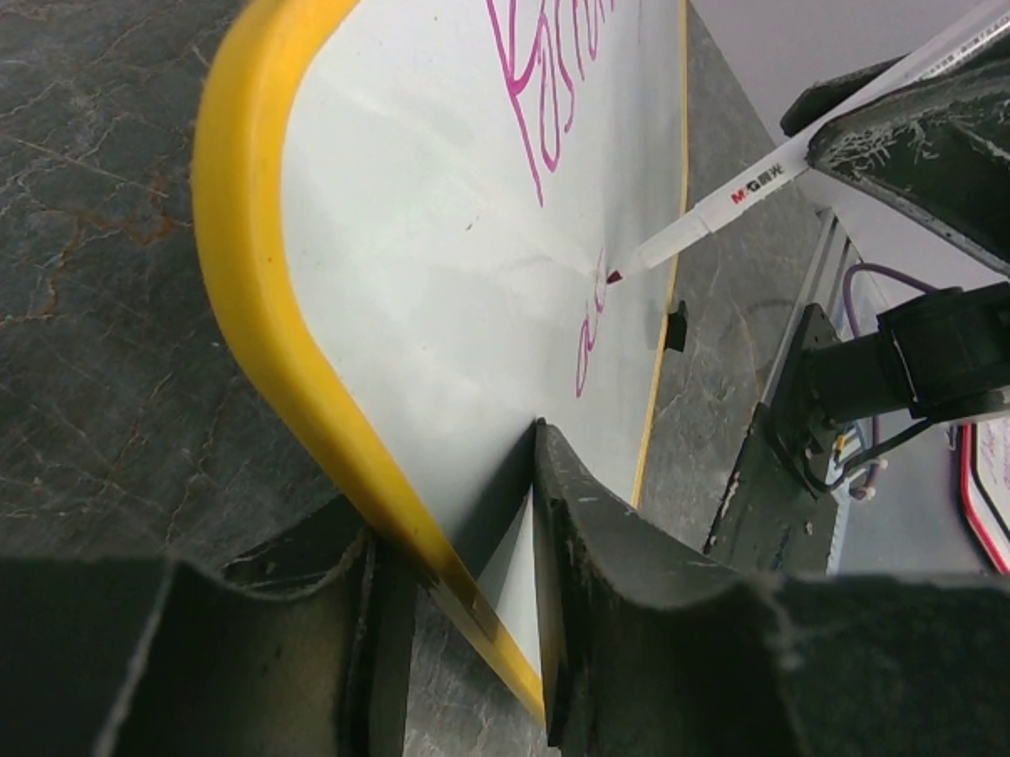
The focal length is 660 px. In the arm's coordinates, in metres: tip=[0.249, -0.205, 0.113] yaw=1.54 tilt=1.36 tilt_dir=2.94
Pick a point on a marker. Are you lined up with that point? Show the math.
Marker: at (970, 34)
Going straight down, the gripper lands at: (474, 444)
Error right in the image ≈ 0.079 m
Error up in the image ≈ 0.094 m
Image right, in the arm's axes = (cos(yaw), sin(yaw)) = (cos(1.54), sin(1.54)) = (0.031, 1.000)
Image up, in the arm's axes = (-sin(yaw), cos(yaw)) = (-1.000, 0.031)
Move = error right · image right + error up · image up = 0.079 · (0.031, 1.000) + 0.094 · (-1.000, 0.031) = (-0.092, 0.082) m
Target = tip + move = (0.249, -0.205) + (-0.092, 0.082) = (0.157, -0.123) m
Distance to move = √((-0.092)² + 0.082²) = 0.123 m
Lined up (within 0.02 m)? 0.123 ≥ 0.02, so no
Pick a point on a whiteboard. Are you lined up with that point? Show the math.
Whiteboard: at (483, 139)
Going straight down, the gripper lands at: (474, 444)
Error right in the image ≈ -0.036 m
Error up in the image ≈ 0.032 m
Image right, in the arm's axes = (cos(yaw), sin(yaw)) = (cos(1.54), sin(1.54)) = (0.031, 1.000)
Image up, in the arm's axes = (-sin(yaw), cos(yaw)) = (-1.000, 0.031)
Move = error right · image right + error up · image up = -0.036 · (0.031, 1.000) + 0.032 · (-1.000, 0.031) = (-0.033, -0.035) m
Target = tip + move = (0.249, -0.205) + (-0.033, -0.035) = (0.216, -0.240) m
Distance to move = √((-0.033)² + (-0.035)²) = 0.048 m
Lined up (within 0.02 m)? 0.048 ≥ 0.02, so no
